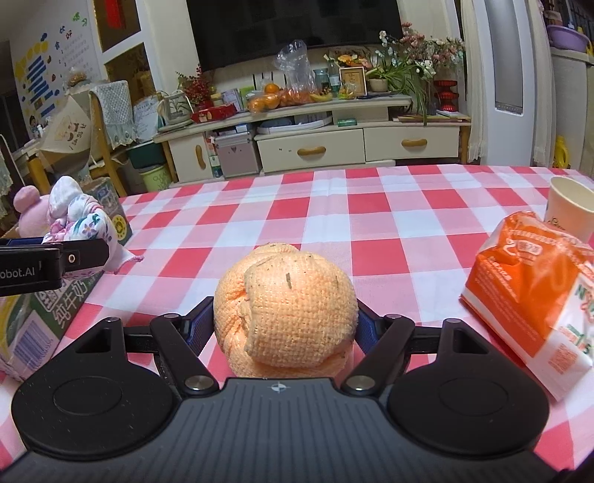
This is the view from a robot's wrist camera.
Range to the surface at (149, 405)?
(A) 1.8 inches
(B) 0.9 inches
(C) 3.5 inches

A

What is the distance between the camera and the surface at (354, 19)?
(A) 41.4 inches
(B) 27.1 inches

A

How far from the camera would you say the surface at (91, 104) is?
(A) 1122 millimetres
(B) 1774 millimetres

A

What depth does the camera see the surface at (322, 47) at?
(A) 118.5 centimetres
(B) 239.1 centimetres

A

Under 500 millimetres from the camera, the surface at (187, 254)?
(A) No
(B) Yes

B

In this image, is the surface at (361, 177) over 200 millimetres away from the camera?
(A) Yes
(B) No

A

